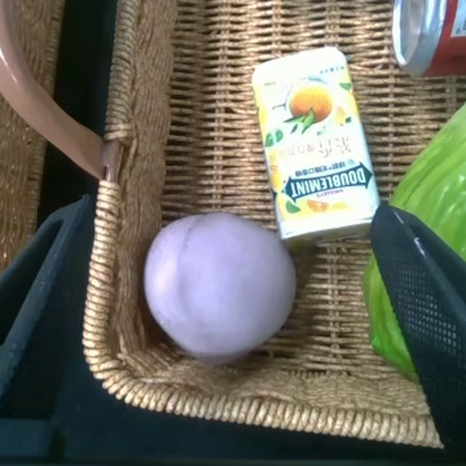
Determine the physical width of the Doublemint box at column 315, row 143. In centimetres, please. 4 centimetres
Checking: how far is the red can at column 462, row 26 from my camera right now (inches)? 7 inches
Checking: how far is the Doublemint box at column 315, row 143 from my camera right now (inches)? 7 inches
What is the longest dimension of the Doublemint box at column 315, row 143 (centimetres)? 8 centimetres
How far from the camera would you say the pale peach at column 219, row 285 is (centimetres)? 17 centimetres
